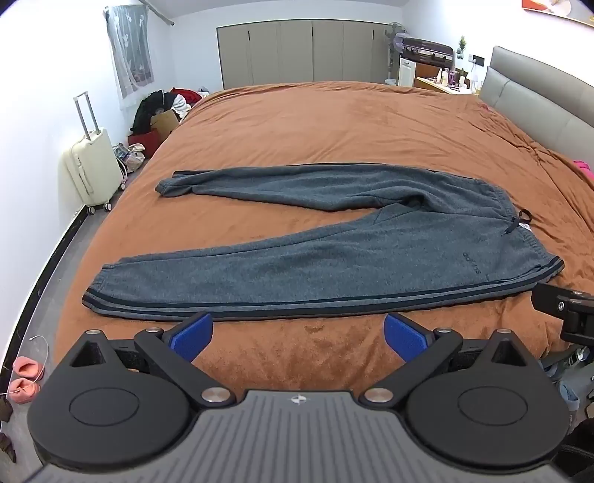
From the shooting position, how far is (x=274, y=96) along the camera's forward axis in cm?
117.1

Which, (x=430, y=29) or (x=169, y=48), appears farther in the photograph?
(x=169, y=48)

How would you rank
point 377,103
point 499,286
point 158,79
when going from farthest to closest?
1. point 158,79
2. point 377,103
3. point 499,286

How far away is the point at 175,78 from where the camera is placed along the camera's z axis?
9.370 ft

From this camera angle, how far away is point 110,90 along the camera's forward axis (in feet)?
5.097

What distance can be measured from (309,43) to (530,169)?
3.070 meters

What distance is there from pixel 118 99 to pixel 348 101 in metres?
1.870

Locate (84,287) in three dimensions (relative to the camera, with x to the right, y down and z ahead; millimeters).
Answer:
(-362, 68, 374)

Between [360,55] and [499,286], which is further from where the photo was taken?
[360,55]

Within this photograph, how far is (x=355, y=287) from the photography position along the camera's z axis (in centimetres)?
36.2

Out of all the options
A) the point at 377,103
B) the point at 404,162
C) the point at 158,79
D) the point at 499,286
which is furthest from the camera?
the point at 158,79

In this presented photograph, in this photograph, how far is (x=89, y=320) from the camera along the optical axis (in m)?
0.325

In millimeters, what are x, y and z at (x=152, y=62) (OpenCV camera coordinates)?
(-1518, -1944, 2170)

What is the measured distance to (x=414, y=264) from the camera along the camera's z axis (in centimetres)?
39.1

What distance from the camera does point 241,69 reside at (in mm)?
2905

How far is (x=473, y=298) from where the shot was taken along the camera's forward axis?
32.9 centimetres

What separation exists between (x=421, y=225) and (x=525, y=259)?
0.212 m

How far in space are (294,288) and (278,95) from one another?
113.5cm

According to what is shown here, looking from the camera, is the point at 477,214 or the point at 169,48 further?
the point at 169,48

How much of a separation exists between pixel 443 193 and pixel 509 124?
40.64 inches

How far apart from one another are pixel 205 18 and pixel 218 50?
51.2cm

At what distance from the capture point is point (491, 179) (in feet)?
2.001

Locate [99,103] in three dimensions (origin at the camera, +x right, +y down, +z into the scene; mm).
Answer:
(-1438, -1046, 1462)
